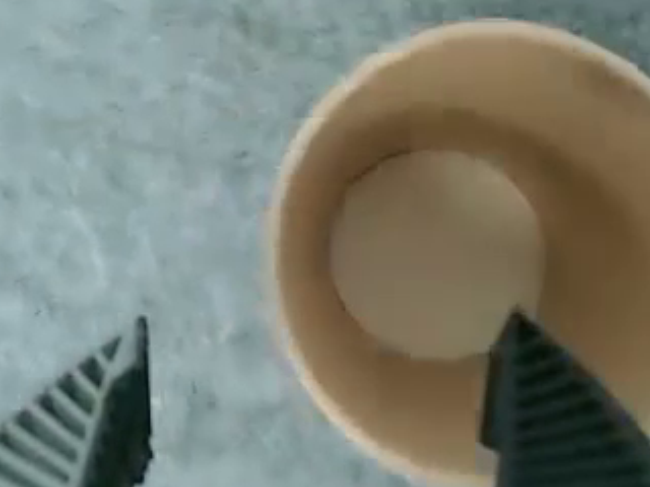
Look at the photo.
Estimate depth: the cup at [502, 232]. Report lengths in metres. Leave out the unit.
0.212

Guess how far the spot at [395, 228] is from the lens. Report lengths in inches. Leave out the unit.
8.3

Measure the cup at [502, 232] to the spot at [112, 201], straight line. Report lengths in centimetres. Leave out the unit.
8.8

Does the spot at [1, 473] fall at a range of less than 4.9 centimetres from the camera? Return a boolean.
False

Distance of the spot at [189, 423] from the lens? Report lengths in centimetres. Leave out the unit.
21.4

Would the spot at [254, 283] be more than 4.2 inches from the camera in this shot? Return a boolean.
True

